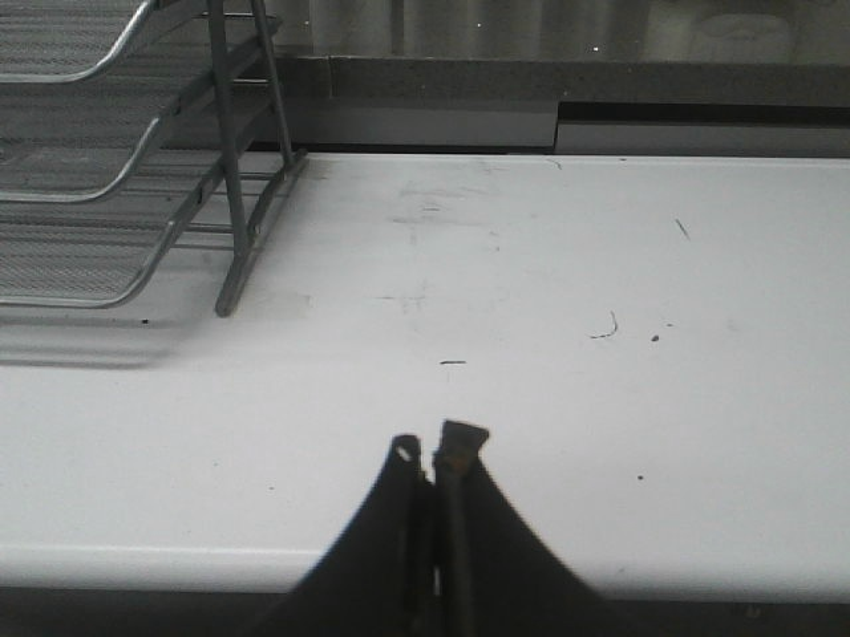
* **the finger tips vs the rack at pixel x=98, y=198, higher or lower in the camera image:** lower
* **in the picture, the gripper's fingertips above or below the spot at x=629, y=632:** above
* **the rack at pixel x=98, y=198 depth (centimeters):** 34.1
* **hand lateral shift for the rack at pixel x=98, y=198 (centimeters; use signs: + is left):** 17.1
